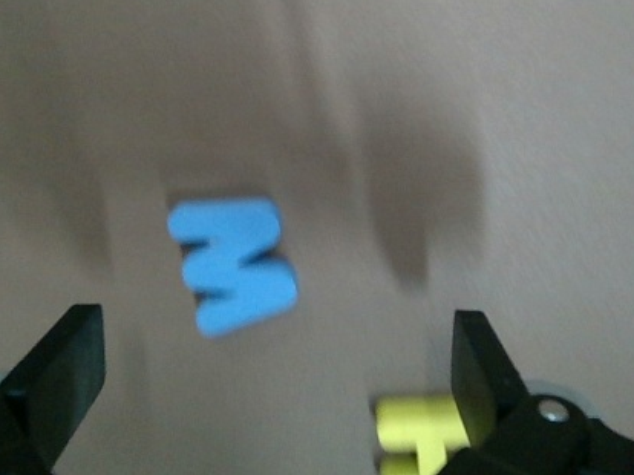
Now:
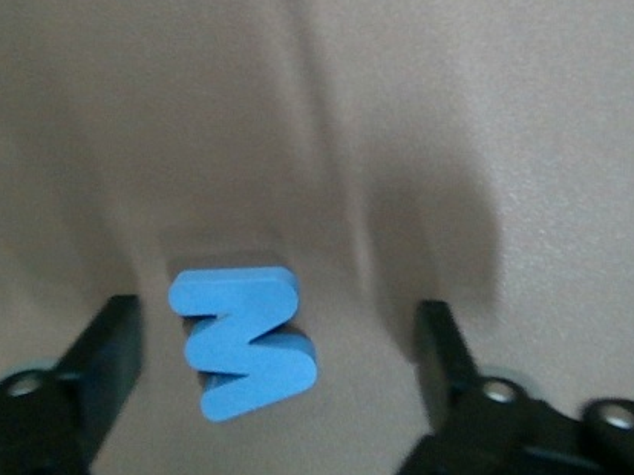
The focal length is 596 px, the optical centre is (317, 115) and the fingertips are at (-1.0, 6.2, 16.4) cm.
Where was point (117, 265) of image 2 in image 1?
[119, 197]
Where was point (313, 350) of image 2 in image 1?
[294, 274]
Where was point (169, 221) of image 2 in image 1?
[166, 157]
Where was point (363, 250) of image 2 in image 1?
[345, 187]
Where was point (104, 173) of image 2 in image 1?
[107, 115]
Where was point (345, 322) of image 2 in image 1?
[324, 249]
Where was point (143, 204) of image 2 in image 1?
[141, 143]
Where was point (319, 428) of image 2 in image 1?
[299, 343]
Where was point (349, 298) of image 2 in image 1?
[329, 228]
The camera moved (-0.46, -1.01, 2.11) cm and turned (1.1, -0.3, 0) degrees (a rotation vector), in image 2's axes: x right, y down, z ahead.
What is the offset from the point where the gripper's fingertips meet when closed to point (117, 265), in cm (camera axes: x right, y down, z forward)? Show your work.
In image 1: (119, 197)
Lens distortion: small
Without the rotation = (119, 197) rotated by (-1.1, 0.3, 0) degrees = (122, 209)
Shift in y = 209 - 265 = -56 px
Pixels from centre = 209 - 115 = 94 px
Depth = (focal length · move down - pixels from centre · move ahead) / shift = (596 · (-1.01) - 94 · 2.11) / (-56) = (-601.96 - 198.34) / (-56) = -800.3 / (-56) = 14.3 cm
Right of the camera = (x - centre x) · depth / focal length = (117 - 317) · 14.3 / 596 = -4.8 cm
Down from the camera = (y - centre y) · depth / focal length = (265 - 115) · 14.3 / 596 = 3.6 cm
Offset = (right, down, depth) - fingertips = (-4.8, 3.6, 14.3) - (-1.0, 6.2, 16.4) = (-3.8, -2.6, -2.1) cm
Would the fingertips close on that exact spot? no
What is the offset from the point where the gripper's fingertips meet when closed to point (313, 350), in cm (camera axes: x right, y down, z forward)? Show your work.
In image 1: (294, 274)
Lens distortion: small
Without the rotation = (294, 274) rotated by (-1.1, 0.3, 0) degrees = (297, 286)
Shift in y = 286 - 350 = -64 px
Pixels from centre = 286 - 115 = 171 px
Depth = (focal length · move down - pixels from centre · move ahead) / shift = (596 · (-1.01) - 171 · 2.11) / (-64) = (-601.96 - 360.81) / (-64) = -962.77 / (-64) = 15.0 cm
Right of the camera = (x - centre x) · depth / focal length = (313 - 317) · 15.0 / 596 = -0.1 cm
Down from the camera = (y - centre y) · depth / focal length = (350 - 115) · 15.0 / 596 = 5.9 cm
Offset = (right, down, depth) - fingertips = (-0.1, 5.9, 15.0) - (-1.0, 6.2, 16.4) = (0.9, -0.3, -1.4) cm
Would the fingertips close on that exact spot? yes
